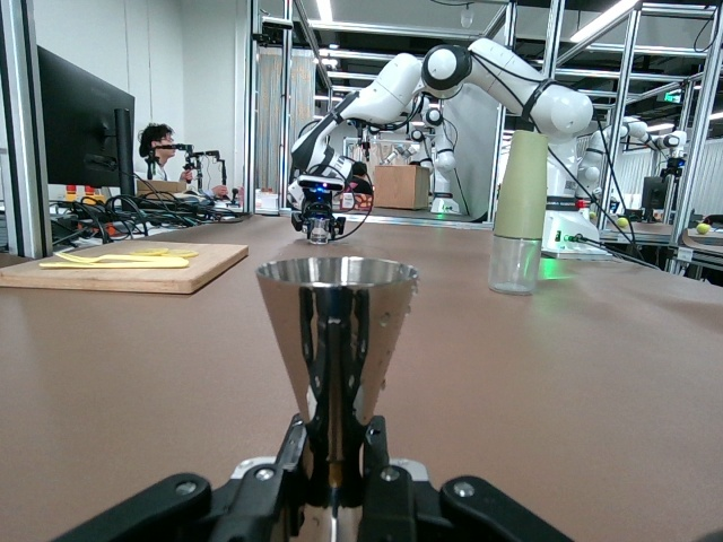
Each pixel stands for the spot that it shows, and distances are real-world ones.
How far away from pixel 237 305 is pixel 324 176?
64.9 centimetres

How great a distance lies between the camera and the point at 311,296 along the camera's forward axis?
0.109m

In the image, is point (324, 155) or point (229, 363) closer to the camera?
point (229, 363)

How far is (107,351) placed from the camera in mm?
346

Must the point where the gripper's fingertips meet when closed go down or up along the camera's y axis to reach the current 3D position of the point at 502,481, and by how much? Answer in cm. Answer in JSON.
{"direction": "down", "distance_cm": 4.1}

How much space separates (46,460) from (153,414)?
56 millimetres

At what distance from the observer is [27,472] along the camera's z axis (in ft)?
0.666

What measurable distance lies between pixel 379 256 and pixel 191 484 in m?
0.827

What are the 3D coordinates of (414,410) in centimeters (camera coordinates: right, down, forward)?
(3.1, 8.8, 28.5)

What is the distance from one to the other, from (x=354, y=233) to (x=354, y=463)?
4.291ft

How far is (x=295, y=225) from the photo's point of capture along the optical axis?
1.102 m

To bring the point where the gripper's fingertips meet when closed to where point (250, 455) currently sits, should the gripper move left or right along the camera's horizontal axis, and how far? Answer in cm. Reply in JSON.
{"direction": "left", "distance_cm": 5.0}

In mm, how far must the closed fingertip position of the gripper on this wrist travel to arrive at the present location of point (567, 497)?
124

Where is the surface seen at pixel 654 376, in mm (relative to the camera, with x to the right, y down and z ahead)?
(243, 85, 364)

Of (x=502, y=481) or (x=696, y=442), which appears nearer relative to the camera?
(x=502, y=481)

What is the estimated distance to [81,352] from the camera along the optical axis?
340mm

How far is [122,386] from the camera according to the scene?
290mm

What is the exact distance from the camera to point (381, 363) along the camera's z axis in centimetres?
12.1

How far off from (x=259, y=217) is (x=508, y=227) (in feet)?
4.465

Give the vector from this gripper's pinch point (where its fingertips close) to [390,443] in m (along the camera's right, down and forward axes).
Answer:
(0.024, 0.032, 0.082)

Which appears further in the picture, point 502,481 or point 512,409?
point 512,409

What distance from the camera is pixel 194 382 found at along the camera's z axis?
30.4 centimetres

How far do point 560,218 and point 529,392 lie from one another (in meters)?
0.897

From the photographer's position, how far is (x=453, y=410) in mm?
288

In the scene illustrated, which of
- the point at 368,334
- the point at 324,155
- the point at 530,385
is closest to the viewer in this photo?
the point at 368,334

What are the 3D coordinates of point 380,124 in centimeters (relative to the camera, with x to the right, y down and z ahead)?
(3.9, -40.7, 117.7)

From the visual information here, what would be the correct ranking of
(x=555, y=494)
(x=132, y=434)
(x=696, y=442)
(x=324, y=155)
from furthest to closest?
1. (x=324, y=155)
2. (x=696, y=442)
3. (x=132, y=434)
4. (x=555, y=494)
